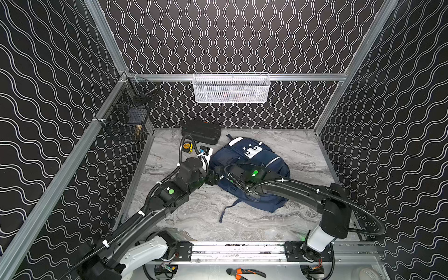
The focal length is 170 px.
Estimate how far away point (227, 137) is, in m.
1.188
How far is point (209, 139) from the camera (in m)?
1.096
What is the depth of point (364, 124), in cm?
82.5
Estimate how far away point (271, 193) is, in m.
0.546
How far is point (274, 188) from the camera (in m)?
0.526
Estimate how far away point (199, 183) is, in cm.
60.7
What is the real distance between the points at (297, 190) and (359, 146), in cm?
59.6
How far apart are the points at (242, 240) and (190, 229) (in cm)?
24.9
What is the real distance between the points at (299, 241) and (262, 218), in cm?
18.6
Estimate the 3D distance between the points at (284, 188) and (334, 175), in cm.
73.0
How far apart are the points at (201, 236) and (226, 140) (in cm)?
59.3
